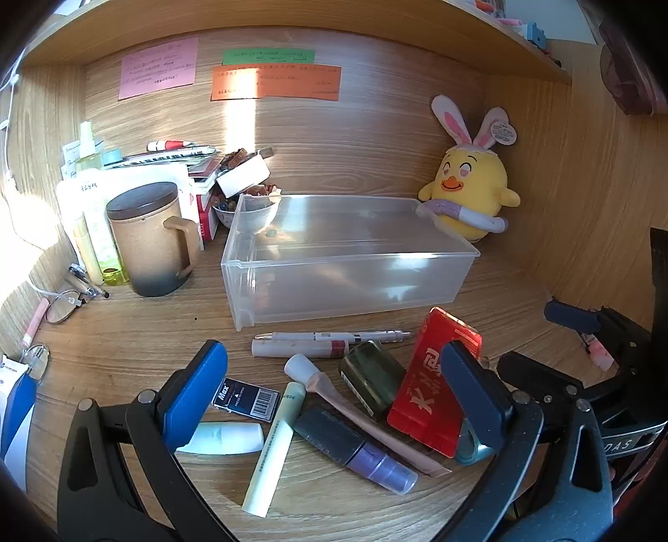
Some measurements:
> From this vantage point, how far off is point (490, 291)?
31.3 cm
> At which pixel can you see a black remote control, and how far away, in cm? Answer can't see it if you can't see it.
can't see it
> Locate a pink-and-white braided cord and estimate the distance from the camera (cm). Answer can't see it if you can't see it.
can't see it
> Locate the red packet with one point. Answer can't see it if you can't see it.
(434, 380)
> Find a yellow plush chick and give the pixel. Answer can't see it if you can't see it.
(470, 184)
> What depth does the camera see point (294, 66) at?
31.0 cm
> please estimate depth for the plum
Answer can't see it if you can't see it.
can't see it
